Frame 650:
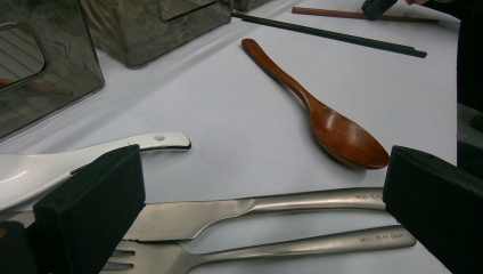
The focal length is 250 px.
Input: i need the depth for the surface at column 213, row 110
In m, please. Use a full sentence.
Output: The camera is 0.196 m from the surface at column 213, row 110.
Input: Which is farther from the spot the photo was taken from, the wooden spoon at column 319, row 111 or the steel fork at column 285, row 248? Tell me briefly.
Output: The more distant is the wooden spoon.
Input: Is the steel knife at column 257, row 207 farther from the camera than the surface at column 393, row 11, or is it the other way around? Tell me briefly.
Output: The surface at column 393, row 11 lies farther out.
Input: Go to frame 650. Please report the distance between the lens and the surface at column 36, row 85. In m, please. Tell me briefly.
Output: The surface at column 36, row 85 sits about 0.151 m away.
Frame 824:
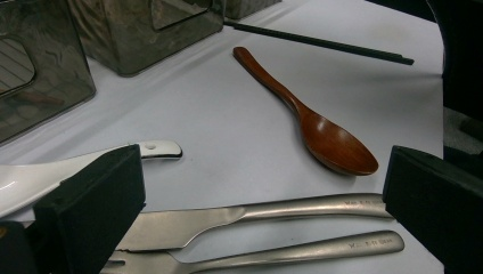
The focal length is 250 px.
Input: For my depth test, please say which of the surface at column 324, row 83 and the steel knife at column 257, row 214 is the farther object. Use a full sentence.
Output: The surface at column 324, row 83 is the more distant one.
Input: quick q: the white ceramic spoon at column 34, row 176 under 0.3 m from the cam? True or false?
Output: True.
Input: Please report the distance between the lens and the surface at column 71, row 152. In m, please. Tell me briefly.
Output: The surface at column 71, row 152 sits about 0.159 m away.
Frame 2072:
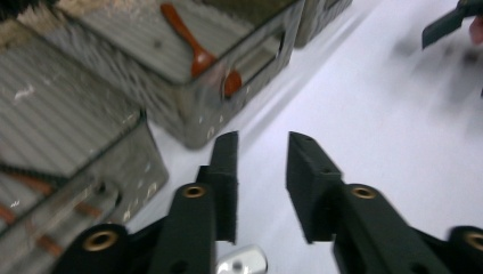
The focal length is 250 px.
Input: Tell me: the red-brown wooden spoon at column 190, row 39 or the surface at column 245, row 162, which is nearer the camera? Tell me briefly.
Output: The surface at column 245, row 162 is nearer.
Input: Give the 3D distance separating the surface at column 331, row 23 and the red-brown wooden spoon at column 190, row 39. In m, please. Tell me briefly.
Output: Somewhere around 0.181 m.
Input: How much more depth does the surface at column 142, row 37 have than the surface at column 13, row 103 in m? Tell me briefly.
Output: Depth difference is 0.061 m.
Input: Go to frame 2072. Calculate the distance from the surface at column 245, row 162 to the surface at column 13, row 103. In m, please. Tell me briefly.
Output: 0.215 m
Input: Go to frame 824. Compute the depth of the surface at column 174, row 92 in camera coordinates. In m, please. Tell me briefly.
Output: Roughly 0.212 m from the viewpoint.
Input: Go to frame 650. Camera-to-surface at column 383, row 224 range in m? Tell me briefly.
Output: Maybe 0.149 m.
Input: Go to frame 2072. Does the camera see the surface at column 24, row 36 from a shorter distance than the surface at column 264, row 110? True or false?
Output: False.
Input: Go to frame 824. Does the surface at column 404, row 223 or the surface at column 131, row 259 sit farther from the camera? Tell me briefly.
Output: I'd go with the surface at column 131, row 259.
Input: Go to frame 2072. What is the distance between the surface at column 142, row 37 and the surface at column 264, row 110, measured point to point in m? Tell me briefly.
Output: Close to 0.170 m.
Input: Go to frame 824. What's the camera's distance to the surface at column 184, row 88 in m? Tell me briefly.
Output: Its depth is about 0.218 m.
